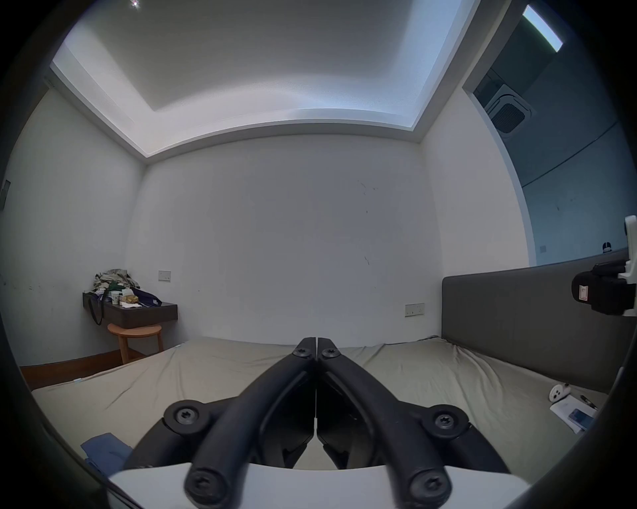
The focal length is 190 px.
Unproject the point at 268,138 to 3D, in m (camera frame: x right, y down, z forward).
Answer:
(-0.488, -1.149, 1.577)

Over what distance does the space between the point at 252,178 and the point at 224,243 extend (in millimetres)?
617

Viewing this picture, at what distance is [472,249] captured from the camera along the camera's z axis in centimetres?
101.3

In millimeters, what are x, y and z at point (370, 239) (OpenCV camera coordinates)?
(400, -123, 1419)

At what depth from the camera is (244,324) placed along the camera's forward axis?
1330 millimetres

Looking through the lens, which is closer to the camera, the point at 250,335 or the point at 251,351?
the point at 251,351

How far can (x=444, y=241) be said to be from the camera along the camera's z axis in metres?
1.363

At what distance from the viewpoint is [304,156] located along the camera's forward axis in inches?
60.55

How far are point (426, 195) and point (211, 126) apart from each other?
90.86 inches

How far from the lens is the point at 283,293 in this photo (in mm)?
1365

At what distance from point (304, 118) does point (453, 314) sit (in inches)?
84.01

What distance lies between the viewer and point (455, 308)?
3.629 feet

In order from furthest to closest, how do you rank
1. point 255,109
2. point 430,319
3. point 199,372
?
point 255,109 > point 430,319 > point 199,372

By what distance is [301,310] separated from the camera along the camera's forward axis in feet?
4.412

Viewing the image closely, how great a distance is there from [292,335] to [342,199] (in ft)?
3.692

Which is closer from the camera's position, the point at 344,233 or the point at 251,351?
the point at 251,351

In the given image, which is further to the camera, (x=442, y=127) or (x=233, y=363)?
(x=442, y=127)

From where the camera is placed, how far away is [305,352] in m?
0.089

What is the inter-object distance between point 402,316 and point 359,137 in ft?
5.431

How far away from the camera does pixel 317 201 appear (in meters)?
1.469

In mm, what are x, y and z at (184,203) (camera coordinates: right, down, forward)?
(-1298, -509, 1490)

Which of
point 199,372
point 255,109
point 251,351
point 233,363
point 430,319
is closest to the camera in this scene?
point 199,372

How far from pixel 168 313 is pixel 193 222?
2.753 feet
